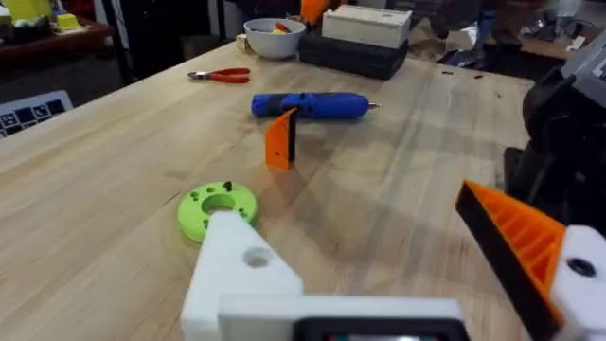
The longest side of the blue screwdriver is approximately 23.6 centimetres.
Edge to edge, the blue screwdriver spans 4.4 centimetres.
